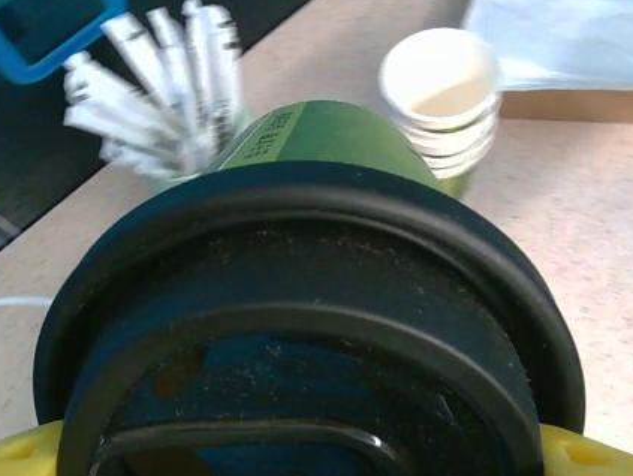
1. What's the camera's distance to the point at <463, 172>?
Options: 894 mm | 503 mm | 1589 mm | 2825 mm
503 mm
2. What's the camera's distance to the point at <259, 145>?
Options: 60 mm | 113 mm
113 mm
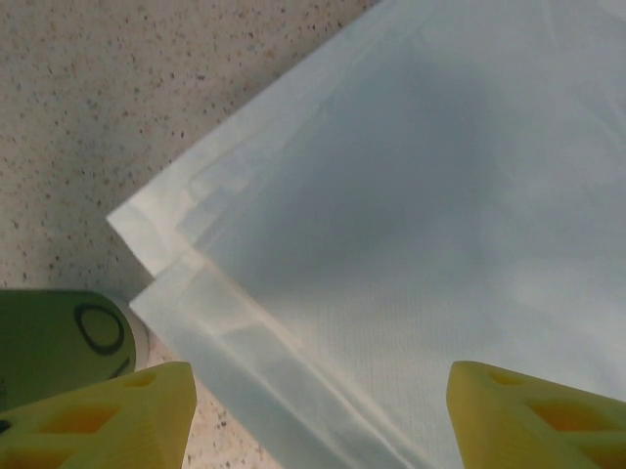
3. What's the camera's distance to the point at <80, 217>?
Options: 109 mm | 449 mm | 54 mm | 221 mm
221 mm
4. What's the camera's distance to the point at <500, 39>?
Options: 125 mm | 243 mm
125 mm
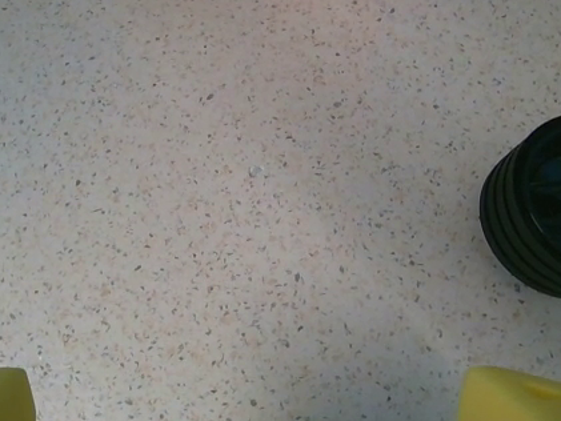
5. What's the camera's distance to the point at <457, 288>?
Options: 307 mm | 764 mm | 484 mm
307 mm
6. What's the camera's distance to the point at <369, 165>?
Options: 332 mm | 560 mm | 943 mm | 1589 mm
332 mm
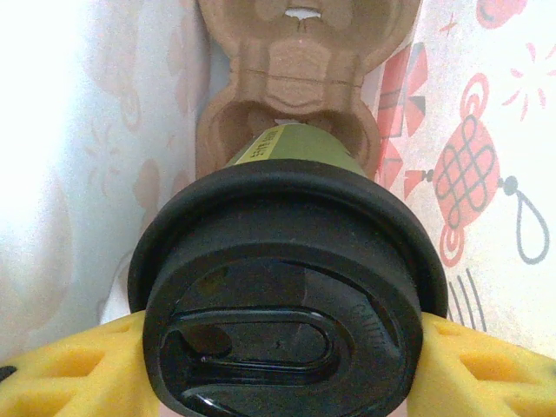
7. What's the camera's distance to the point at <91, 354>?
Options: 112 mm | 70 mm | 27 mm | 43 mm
70 mm
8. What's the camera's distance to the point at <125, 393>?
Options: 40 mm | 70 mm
70 mm
